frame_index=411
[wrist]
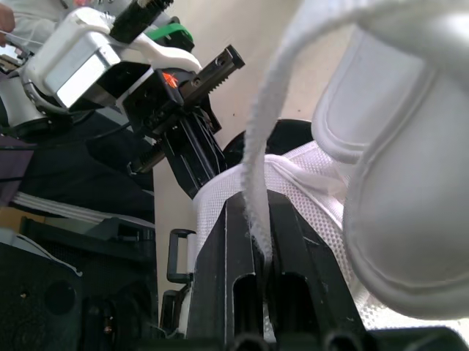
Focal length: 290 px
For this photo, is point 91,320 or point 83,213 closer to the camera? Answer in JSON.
{"value": "point 91,320"}

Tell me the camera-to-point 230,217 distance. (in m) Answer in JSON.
{"value_m": 0.073}

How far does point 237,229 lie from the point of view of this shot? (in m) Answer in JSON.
{"value_m": 0.069}

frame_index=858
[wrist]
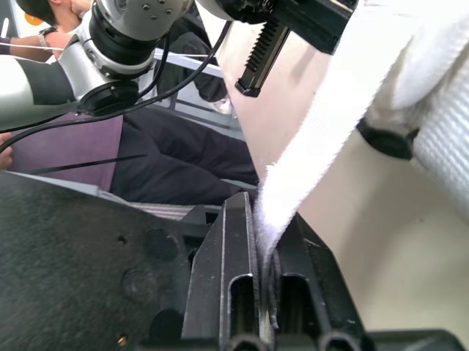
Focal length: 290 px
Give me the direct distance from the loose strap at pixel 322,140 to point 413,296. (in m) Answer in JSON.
{"value_m": 0.097}

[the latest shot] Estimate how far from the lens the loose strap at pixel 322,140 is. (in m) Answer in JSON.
{"value_m": 0.063}

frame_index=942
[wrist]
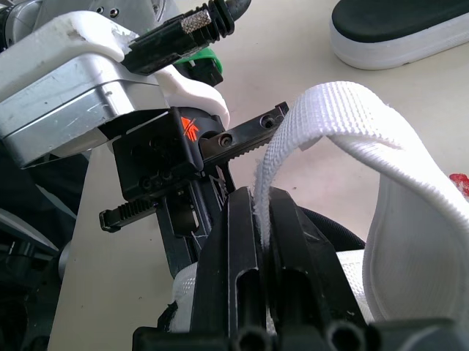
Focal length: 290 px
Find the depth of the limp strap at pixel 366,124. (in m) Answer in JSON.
{"value_m": 0.058}

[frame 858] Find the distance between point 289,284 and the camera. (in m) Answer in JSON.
{"value_m": 0.061}

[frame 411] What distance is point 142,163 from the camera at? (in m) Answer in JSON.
{"value_m": 0.205}

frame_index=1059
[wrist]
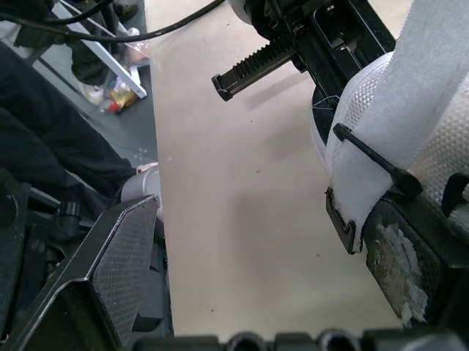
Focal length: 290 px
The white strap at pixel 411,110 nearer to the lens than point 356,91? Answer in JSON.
{"value": true}

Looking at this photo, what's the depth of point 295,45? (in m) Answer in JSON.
{"value_m": 0.123}

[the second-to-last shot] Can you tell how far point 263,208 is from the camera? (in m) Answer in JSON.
{"value_m": 0.069}

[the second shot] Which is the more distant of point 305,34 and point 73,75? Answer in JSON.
{"value": "point 73,75"}

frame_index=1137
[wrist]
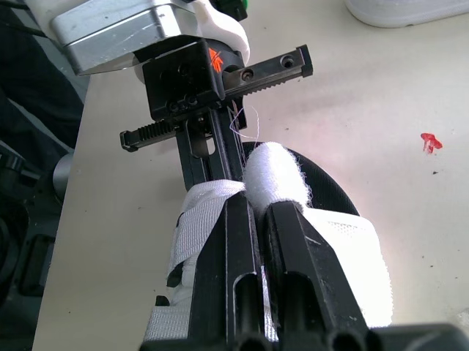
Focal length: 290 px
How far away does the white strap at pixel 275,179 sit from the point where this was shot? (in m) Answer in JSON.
{"value_m": 0.088}

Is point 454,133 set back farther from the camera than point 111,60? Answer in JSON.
{"value": true}

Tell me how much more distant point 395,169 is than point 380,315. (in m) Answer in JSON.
{"value_m": 0.069}

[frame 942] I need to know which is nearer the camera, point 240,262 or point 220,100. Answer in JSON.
{"value": "point 240,262"}

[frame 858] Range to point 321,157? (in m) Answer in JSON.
{"value_m": 0.063}

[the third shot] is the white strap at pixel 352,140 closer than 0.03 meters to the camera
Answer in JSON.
{"value": false}

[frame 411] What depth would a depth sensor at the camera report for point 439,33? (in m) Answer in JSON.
{"value_m": 0.077}

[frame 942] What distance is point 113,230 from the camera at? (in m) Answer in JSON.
{"value_m": 0.157}

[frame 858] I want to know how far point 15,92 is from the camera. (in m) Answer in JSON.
{"value_m": 0.233}

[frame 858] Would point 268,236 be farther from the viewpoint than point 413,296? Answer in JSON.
{"value": false}

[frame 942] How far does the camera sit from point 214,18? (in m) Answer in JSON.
{"value_m": 0.076}

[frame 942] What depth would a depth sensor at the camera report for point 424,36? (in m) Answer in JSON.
{"value_m": 0.190}

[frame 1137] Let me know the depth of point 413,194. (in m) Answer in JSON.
{"value_m": 0.158}

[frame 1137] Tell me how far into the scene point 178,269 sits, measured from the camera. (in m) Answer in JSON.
{"value_m": 0.100}

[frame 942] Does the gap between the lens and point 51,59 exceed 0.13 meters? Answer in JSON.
{"value": false}

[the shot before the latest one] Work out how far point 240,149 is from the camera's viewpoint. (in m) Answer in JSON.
{"value_m": 0.181}

